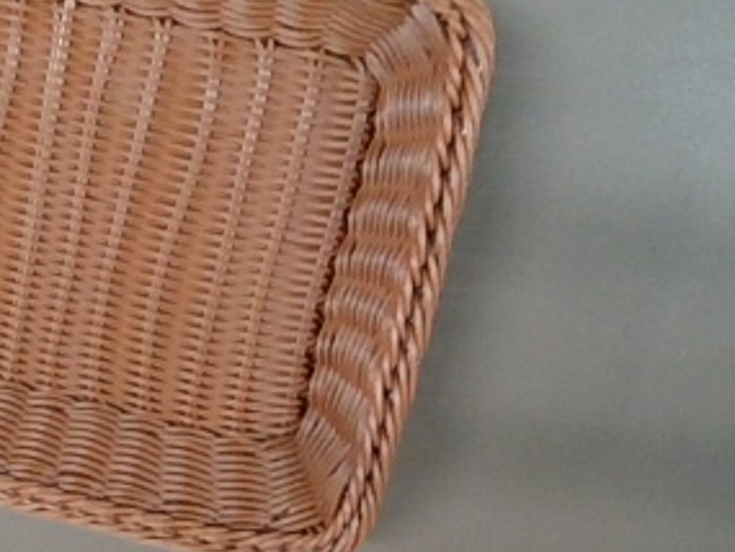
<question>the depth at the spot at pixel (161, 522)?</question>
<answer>That's 404 mm.</answer>
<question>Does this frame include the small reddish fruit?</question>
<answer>no</answer>
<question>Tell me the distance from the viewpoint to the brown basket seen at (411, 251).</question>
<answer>Estimated at 389 mm.</answer>
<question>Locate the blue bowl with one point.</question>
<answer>I don't see any blue bowl in this image.</answer>
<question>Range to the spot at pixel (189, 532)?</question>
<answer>It's 406 mm away.</answer>
